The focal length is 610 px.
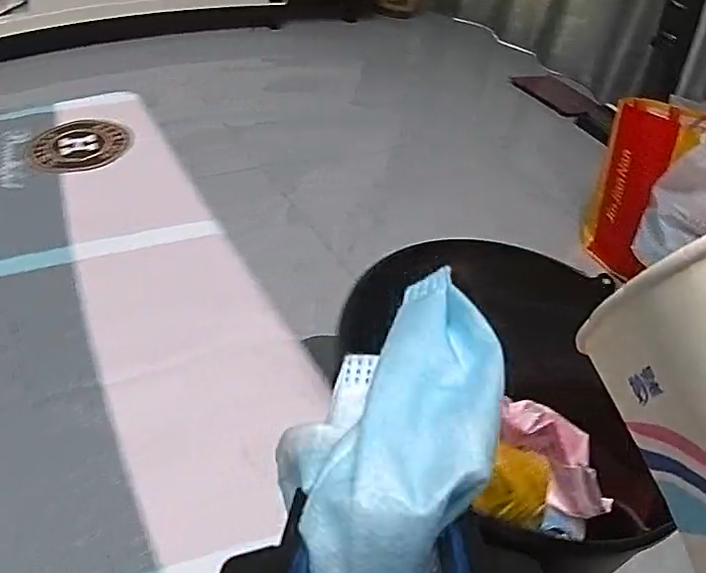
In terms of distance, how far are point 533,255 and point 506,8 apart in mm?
2293

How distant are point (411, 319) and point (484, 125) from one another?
160.8cm

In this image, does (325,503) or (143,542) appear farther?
(143,542)

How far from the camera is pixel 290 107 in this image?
1501 mm

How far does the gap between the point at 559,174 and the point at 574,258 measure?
0.381 meters

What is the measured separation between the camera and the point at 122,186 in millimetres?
392

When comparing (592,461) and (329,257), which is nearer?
(592,461)

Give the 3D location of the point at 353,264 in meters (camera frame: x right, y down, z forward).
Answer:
(0.001, -0.038, 1.059)

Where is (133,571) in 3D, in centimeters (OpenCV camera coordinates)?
(-8.6, 10.7, 20.6)

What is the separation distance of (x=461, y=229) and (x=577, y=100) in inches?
41.27

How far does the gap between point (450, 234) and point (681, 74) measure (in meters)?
1.054

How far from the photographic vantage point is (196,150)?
1275 millimetres

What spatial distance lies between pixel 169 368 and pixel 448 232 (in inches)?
37.60

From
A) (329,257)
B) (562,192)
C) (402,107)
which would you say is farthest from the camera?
(402,107)

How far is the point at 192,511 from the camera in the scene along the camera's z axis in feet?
0.759

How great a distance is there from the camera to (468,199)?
4.281 feet

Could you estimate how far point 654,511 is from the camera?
12.10 inches

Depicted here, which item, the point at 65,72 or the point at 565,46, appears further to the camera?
the point at 565,46

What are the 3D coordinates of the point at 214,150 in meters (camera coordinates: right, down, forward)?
(-0.298, -0.298, 1.283)

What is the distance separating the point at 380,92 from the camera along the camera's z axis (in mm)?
1671

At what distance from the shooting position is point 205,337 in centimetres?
30.4

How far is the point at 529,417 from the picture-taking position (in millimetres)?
363

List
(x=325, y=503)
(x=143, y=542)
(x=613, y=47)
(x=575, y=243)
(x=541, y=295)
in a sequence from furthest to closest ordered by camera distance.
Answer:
(x=613, y=47)
(x=575, y=243)
(x=541, y=295)
(x=143, y=542)
(x=325, y=503)
